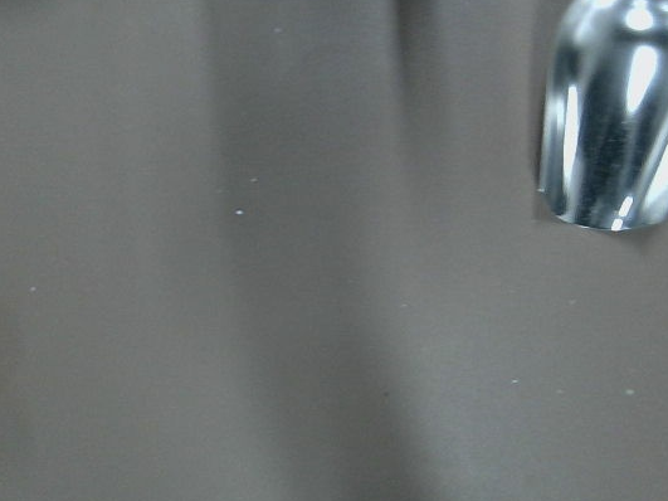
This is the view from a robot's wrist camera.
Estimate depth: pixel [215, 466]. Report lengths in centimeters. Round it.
38 cm

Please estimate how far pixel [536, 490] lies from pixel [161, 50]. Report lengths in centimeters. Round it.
36 cm

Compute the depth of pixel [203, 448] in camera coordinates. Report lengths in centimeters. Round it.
38 cm

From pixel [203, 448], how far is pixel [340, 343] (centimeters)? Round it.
11 cm

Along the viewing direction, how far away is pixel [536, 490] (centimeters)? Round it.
36 cm

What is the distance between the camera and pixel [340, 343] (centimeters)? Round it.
37 cm

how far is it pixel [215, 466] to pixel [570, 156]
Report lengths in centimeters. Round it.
29 cm

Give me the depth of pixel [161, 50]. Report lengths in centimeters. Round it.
37 cm

